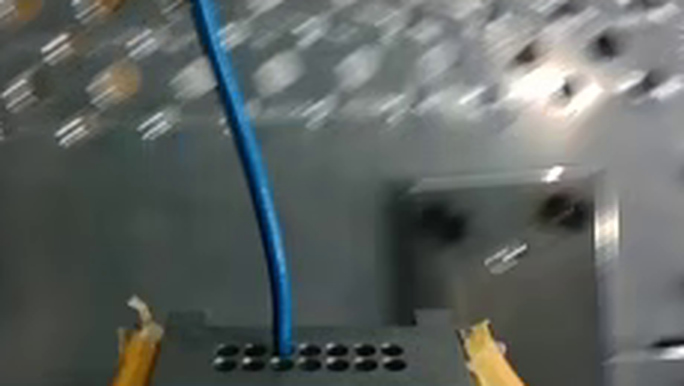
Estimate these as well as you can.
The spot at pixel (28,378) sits 22.4 cm from the camera.
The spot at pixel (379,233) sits 22.7 cm from the camera.
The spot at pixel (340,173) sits 22.3 cm from the camera.
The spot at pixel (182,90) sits 21.6 cm from the camera.
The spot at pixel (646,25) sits 22.5 cm from the camera.
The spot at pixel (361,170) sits 22.4 cm from the camera.
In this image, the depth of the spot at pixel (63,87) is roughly 21.3 cm.
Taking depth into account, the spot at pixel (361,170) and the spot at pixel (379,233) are 1.7 cm apart.
